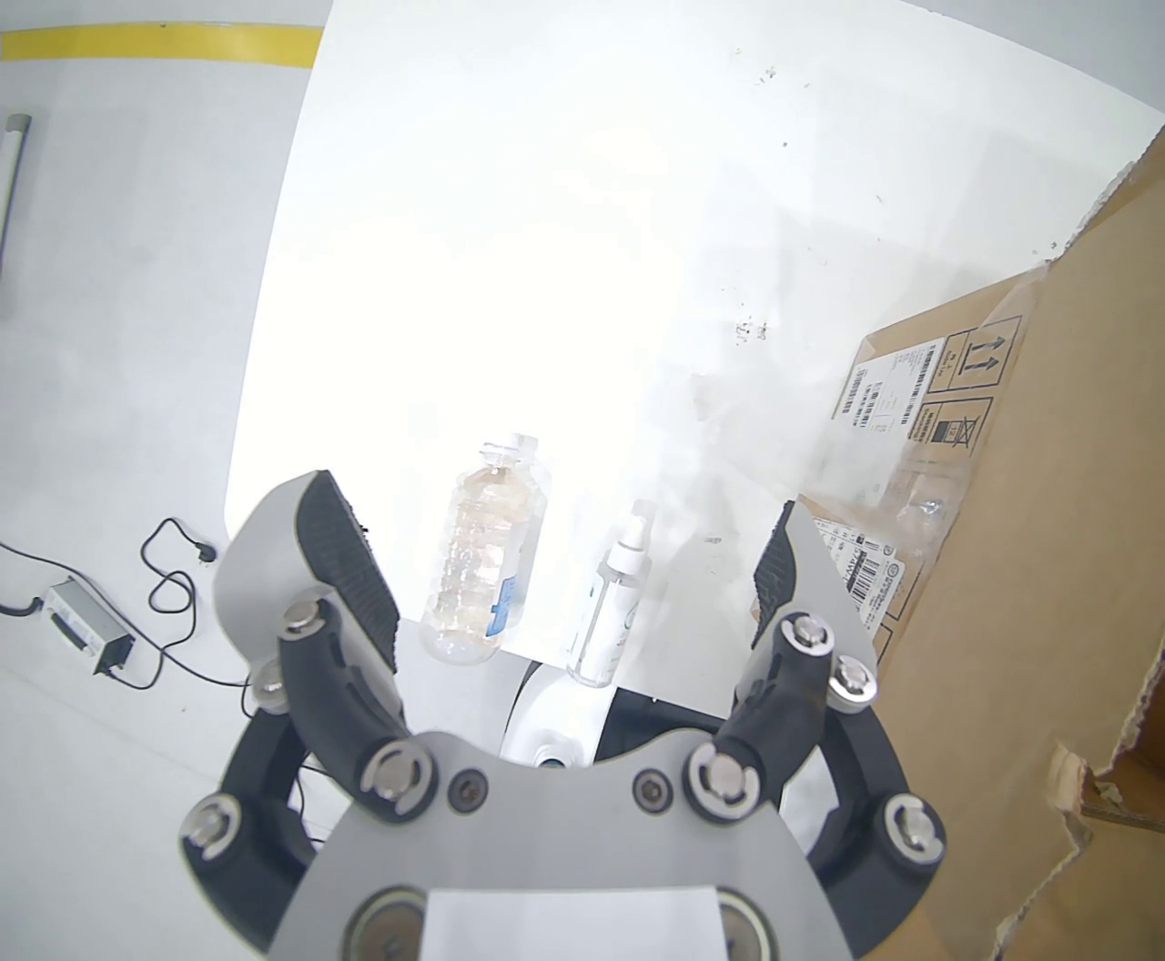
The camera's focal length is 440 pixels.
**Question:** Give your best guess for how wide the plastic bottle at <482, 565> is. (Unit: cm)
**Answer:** ~6.8 cm

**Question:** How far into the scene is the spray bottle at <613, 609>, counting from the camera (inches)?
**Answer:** ~13.1 in

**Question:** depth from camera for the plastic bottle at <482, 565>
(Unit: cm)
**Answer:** ~37.9 cm

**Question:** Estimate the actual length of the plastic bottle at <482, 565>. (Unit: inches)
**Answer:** ~7.1 in

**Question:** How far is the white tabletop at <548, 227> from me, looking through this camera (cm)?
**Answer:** ~33.6 cm

